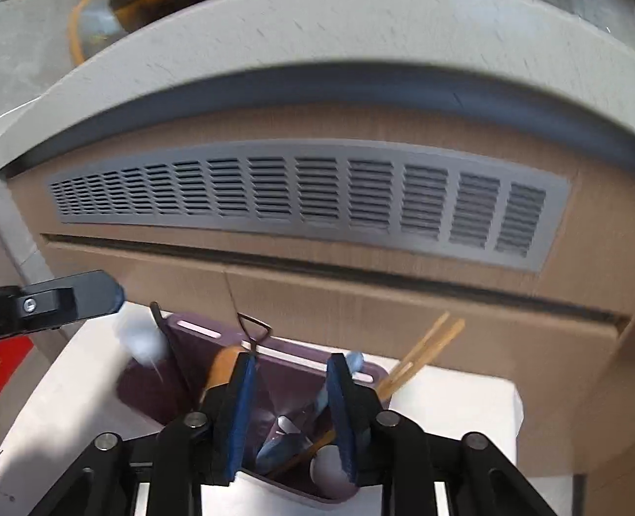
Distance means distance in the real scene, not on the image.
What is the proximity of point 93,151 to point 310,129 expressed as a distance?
24.4 centimetres

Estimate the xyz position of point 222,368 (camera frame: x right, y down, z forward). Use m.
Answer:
(-0.067, 0.078, 0.196)

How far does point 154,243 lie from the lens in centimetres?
30.4

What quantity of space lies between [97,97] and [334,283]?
0.28m

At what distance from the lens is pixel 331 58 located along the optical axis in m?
0.14

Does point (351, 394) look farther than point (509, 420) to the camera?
No

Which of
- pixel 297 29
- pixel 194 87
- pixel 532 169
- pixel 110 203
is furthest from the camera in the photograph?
pixel 110 203

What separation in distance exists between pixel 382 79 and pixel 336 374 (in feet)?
0.54

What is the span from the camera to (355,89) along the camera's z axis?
0.552 feet

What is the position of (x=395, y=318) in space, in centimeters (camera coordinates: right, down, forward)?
(7.4, 5.5, 27.4)

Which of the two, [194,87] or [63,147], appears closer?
[194,87]

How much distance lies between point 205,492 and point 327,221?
0.26 metres

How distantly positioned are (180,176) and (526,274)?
304mm

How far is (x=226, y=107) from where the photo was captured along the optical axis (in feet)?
0.64

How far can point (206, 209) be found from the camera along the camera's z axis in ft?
0.84

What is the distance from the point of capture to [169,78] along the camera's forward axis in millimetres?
163

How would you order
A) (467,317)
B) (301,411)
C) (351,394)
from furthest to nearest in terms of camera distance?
(467,317), (301,411), (351,394)

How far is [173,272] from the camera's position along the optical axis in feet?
1.08

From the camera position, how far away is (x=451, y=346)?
10.67 inches

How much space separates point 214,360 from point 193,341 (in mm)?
25

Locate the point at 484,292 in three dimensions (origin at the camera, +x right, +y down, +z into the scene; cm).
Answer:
(14.9, 2.7, 23.8)

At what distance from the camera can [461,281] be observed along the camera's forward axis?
225 mm

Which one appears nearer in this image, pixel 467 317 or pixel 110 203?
pixel 467 317
